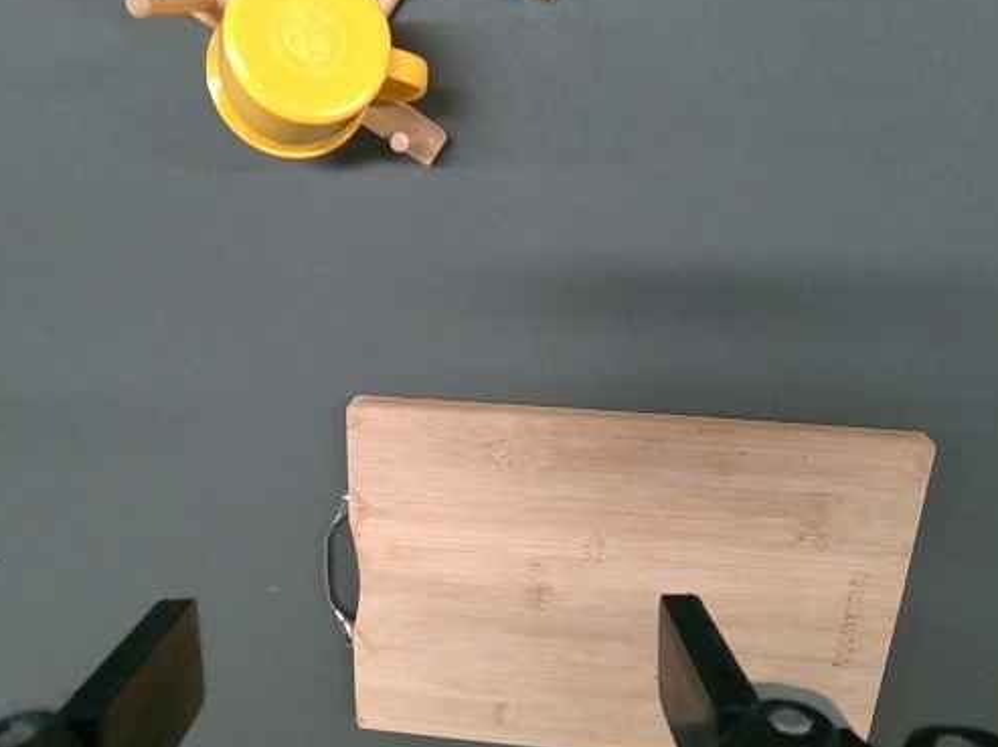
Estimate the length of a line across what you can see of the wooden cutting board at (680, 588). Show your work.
Actual size ~ 32.4 cm
Opposite edges: (359, 566), (898, 603)
Size in the image = sqrt((898 - 359)**2 + (603 - 566)**2) = 540 px
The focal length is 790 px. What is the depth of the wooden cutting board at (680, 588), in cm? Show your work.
Depth = focal length * actual size / size in the image = 790 * 32.4 / 540 = 47.4 cm
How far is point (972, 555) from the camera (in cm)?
45.8
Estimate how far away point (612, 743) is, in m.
0.51
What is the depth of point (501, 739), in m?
0.52
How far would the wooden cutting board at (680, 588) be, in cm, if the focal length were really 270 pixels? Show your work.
Depth = focal length * actual size / size in the image = 270 * 32.4 / 540 = 16.2 cm
